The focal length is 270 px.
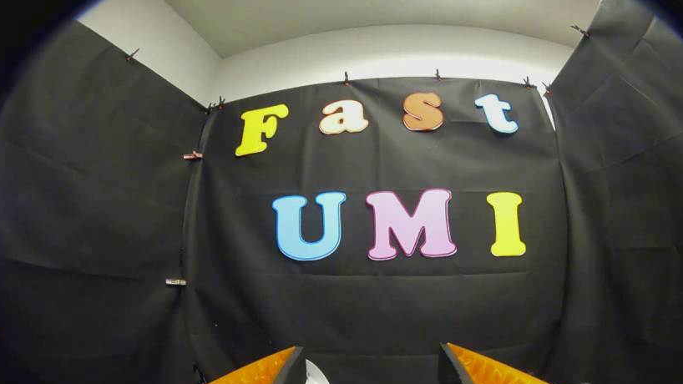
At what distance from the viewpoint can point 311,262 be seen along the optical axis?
1066mm

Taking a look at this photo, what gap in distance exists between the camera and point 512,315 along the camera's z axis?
0.855 meters

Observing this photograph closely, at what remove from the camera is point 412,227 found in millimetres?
1082

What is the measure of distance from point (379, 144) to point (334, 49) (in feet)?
4.676

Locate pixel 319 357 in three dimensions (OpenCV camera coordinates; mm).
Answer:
(-111, 752, 909)

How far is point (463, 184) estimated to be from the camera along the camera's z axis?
1152 millimetres

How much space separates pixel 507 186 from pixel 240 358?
153.9cm

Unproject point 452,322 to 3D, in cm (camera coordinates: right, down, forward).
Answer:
(42.8, 57.5, 88.8)

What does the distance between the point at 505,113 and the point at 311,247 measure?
139.3cm

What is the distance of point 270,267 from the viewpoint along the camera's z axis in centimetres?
107.0

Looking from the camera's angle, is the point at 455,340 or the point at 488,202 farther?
the point at 488,202

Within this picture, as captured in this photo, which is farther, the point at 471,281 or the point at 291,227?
the point at 291,227

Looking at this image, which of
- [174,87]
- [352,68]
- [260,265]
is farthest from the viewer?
[352,68]

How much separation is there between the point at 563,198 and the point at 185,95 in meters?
2.301

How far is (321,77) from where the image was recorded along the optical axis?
1793 millimetres

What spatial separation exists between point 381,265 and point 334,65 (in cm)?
173.6

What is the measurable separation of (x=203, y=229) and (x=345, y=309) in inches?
31.49

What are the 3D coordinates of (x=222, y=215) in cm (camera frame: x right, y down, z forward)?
(-56.4, 10.7, 120.9)

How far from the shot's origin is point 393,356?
0.870 metres

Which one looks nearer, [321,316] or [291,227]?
[321,316]

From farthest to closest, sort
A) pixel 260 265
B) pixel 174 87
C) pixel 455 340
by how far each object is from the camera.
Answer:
pixel 174 87 > pixel 260 265 > pixel 455 340

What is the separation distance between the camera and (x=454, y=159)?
1.232 metres

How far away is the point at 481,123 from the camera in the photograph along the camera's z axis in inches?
52.60
